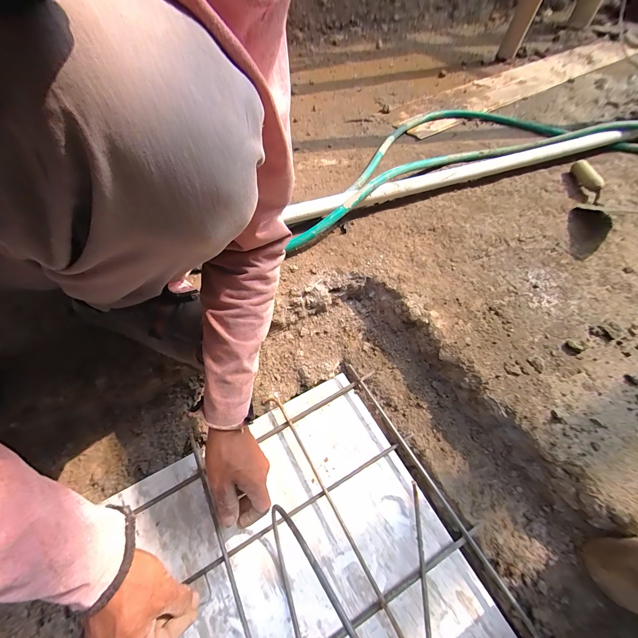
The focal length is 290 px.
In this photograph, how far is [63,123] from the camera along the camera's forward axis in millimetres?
100

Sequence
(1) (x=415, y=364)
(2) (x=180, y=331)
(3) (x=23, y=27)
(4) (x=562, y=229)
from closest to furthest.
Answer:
(3) (x=23, y=27)
(2) (x=180, y=331)
(1) (x=415, y=364)
(4) (x=562, y=229)

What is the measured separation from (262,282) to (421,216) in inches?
17.05

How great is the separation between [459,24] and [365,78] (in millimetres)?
1016

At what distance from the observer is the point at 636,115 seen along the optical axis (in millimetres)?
831

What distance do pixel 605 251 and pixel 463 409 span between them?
1.403ft

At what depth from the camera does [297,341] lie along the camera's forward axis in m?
0.518

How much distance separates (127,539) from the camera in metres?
0.272

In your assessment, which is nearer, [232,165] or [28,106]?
[28,106]

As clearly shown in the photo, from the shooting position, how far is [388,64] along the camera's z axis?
1.251m

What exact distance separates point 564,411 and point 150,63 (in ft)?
1.678

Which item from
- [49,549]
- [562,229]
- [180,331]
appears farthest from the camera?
[562,229]

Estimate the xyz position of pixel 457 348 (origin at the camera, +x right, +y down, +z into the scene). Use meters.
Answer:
(0.206, 0.045, 0.431)

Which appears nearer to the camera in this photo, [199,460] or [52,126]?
[52,126]

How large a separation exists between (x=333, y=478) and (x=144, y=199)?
0.408 meters

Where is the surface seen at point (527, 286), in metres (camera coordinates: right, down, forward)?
(0.360, -0.057, 0.498)

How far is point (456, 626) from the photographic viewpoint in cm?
32.1

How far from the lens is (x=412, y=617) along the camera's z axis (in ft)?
1.072

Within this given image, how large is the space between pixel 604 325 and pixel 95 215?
0.622 m

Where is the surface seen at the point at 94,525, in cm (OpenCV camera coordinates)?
(-20.1, 18.5, 25.8)

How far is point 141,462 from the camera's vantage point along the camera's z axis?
434 mm

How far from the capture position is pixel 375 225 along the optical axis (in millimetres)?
603

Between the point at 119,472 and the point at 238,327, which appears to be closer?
the point at 238,327
